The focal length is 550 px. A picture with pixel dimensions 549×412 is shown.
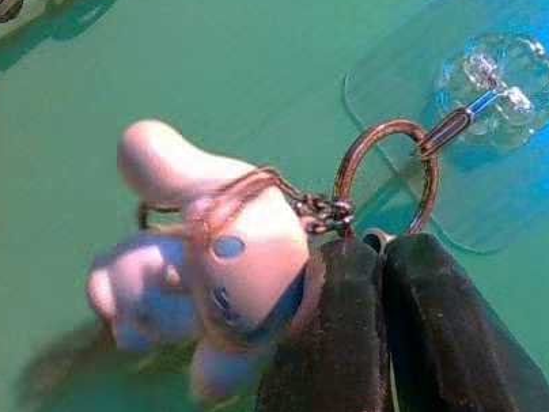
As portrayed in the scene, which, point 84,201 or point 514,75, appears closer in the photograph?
point 514,75

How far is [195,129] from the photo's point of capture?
14.0cm

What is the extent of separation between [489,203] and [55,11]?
130 mm

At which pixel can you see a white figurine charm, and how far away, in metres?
(220, 263), 0.090 metres

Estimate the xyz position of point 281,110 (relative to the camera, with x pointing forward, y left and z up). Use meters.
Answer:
(0.132, -0.002, 0.023)

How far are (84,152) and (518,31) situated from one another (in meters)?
0.111

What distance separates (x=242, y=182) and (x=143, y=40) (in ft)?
0.237

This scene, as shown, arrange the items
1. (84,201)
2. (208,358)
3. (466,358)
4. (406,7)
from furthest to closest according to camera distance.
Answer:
1. (84,201)
2. (406,7)
3. (208,358)
4. (466,358)

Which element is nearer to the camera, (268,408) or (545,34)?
(268,408)

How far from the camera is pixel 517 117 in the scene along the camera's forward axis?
0.112 meters

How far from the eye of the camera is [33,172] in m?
0.156

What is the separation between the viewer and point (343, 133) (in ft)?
0.410

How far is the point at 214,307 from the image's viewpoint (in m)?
0.093

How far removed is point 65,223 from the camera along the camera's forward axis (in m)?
0.149

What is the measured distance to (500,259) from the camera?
108 millimetres

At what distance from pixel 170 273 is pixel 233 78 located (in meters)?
0.061

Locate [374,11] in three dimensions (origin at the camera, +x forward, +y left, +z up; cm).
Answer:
(12.8, -2.4, 4.6)

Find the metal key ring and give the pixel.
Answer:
[375,129]

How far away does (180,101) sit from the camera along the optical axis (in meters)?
0.143
